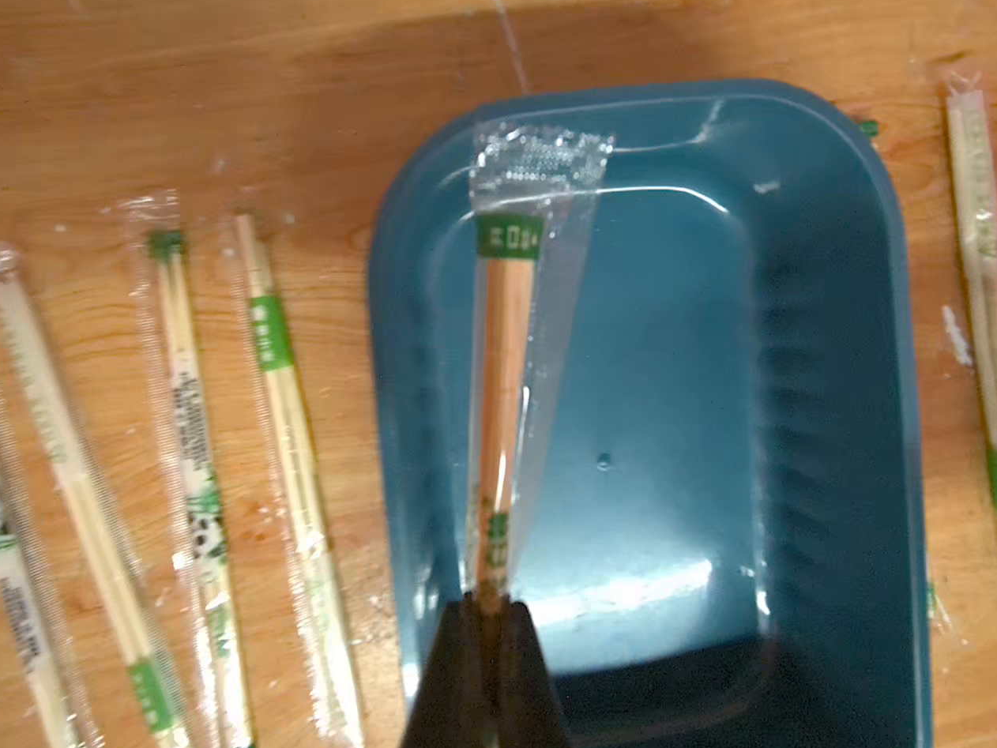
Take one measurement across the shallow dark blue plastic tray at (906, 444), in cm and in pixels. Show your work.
Physical size ~ 17.0 cm
Edge pixels: (381, 474), (920, 441)
Size in pixels = sqrt((920 - 381)**2 + (474 - 441)**2) = 540 px
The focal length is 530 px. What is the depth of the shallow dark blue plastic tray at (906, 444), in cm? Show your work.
Depth = focal length * physical size / size in pixels = 530 * 17.0 / 540 = 16.7 cm
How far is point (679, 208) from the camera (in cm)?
21.9
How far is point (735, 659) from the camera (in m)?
0.231
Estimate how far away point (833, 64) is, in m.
0.224
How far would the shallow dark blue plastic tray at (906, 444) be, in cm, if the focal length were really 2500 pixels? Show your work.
Depth = focal length * physical size / size in pixels = 2500 * 17.0 / 540 = 78.7 cm
